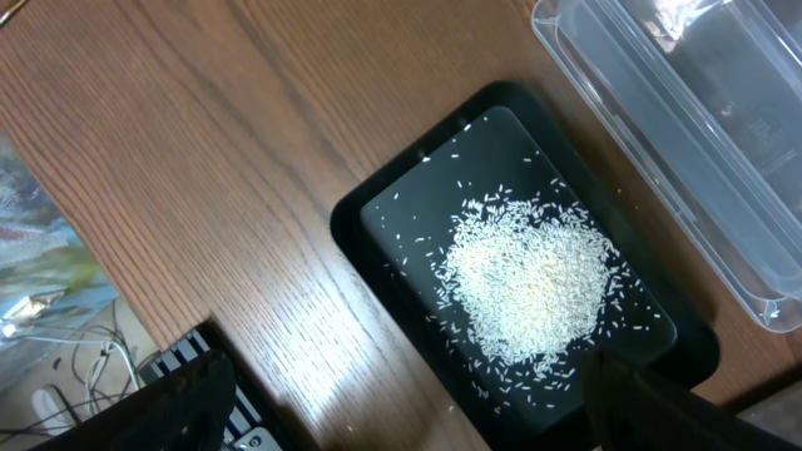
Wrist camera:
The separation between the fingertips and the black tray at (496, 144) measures 27.9 centimeters.
